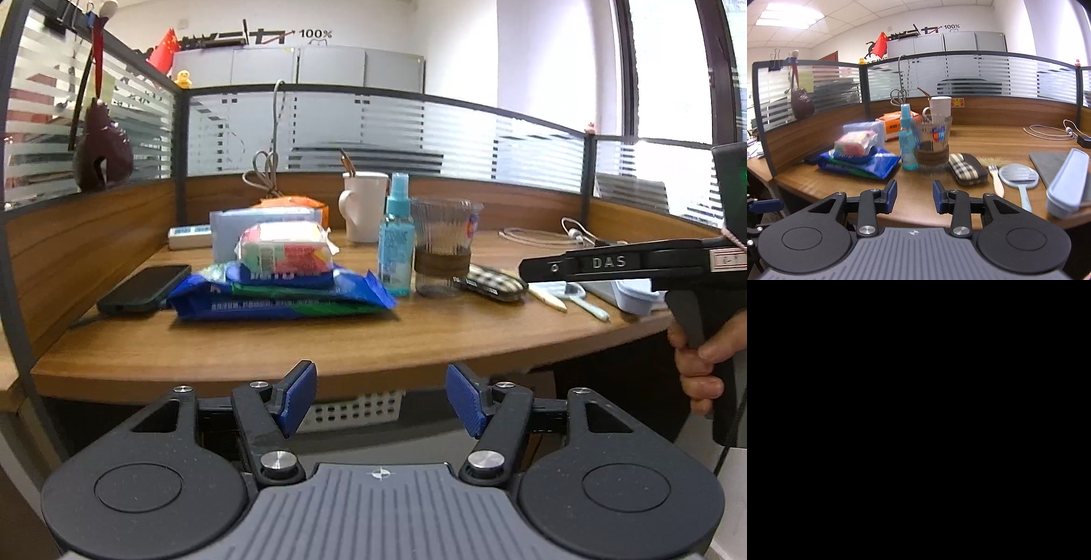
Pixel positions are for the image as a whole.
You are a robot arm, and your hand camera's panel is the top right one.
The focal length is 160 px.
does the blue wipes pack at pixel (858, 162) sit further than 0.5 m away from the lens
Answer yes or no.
No.
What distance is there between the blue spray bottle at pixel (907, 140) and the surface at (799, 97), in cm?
Looks like 38.8 cm.
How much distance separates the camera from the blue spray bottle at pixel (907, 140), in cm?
About 35.4 cm.
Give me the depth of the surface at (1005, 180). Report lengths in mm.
Approximately 284 mm.
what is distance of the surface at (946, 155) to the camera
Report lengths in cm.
33.7 cm.
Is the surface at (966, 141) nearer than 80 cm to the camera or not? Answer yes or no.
Yes.
